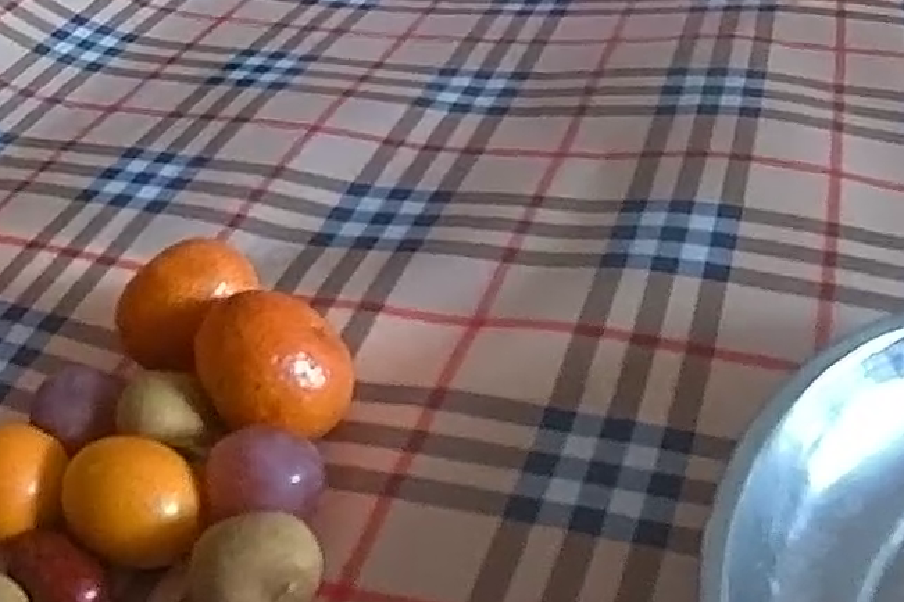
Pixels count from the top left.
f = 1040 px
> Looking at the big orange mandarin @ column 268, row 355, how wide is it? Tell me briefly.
In reality, the big orange mandarin @ column 268, row 355 is 0.042 m wide.
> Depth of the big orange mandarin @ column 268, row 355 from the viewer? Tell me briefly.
In camera coordinates, the big orange mandarin @ column 268, row 355 has a depth of 0.260 m.
